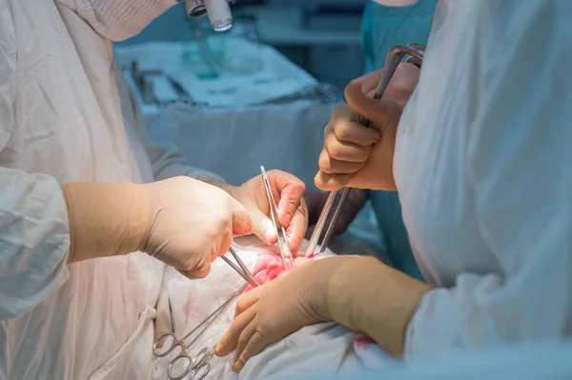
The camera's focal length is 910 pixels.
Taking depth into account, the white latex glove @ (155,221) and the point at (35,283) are 13 cm apart.
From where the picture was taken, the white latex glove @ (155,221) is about 87 cm away.
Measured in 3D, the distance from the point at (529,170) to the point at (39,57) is 47 cm.
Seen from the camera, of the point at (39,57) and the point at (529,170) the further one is the point at (39,57).
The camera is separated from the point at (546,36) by 68 cm.
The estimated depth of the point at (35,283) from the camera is 79 cm.
